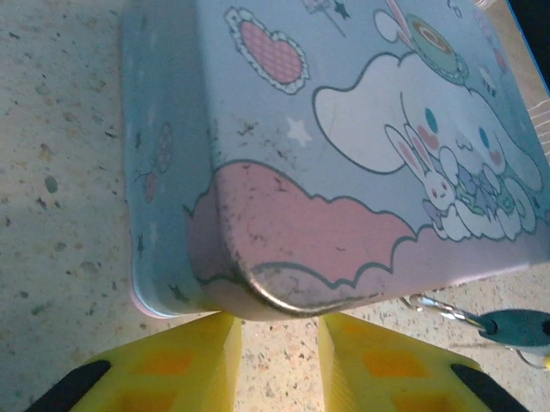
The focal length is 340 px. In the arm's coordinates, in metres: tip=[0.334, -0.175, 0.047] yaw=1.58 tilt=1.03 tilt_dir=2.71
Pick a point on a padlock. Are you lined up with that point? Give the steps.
Padlock: at (516, 326)
Where the gripper would land, going straight down: (279, 328)
Offset right in the image ≈ 0.068 m
Offset up in the image ≈ 0.001 m
Image right, in the arm's axes = (cos(yaw), sin(yaw)) = (cos(1.58), sin(1.58)) = (-0.009, 1.000)
Image up, in the arm's axes = (-sin(yaw), cos(yaw)) = (-1.000, -0.009)
Move = offset right · image right + offset up · image up = 0.068 · (-0.009, 1.000) + 0.001 · (-1.000, -0.009) = (-0.002, 0.068) m
New position = tip + move = (0.334, -0.175) + (-0.002, 0.068) = (0.332, -0.107) m
Distance to move = √((-0.002)² + 0.068²) = 0.068 m
Lined up (within 0.02 m)? 0.068 ≥ 0.02, so no
